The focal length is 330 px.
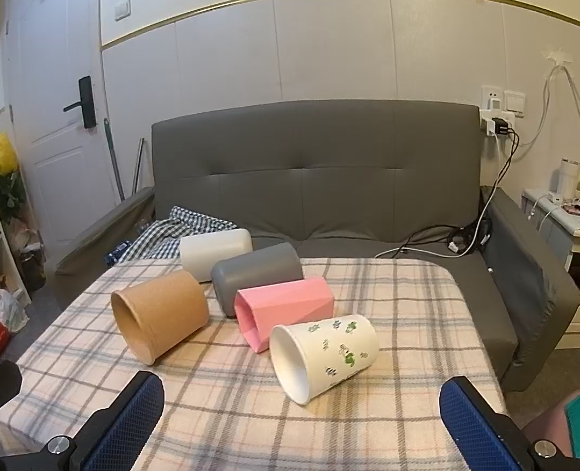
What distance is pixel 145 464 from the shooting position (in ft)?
0.68

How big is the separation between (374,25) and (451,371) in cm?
106.3

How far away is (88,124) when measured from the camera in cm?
128.7

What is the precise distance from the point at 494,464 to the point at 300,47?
1184mm

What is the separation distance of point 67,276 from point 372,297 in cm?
88.1

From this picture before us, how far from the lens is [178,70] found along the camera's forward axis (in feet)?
3.69

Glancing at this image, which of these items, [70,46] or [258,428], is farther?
[70,46]

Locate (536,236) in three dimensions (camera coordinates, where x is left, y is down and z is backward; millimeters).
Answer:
(-619, -19, -669)

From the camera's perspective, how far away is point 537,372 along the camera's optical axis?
1.831 ft

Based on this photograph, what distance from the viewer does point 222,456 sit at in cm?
21.7

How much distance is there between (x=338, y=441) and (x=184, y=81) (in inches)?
50.17

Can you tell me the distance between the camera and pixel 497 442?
59 millimetres

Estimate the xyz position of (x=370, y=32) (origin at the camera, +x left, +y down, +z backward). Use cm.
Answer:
(-25.4, -68.8, -93.4)

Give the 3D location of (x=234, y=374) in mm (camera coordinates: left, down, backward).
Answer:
(57, 137, -307)

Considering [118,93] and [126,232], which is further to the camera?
[118,93]

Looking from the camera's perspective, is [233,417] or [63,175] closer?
[233,417]

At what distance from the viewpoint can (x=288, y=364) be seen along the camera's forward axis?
0.29 meters

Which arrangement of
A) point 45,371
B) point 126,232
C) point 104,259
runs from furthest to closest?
point 126,232, point 104,259, point 45,371

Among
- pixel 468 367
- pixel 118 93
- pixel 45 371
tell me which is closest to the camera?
pixel 468 367

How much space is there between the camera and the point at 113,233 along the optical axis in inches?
40.91

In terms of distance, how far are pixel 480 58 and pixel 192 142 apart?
1044 mm

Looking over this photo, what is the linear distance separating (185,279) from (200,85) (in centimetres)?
102.4

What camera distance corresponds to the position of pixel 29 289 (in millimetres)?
1580
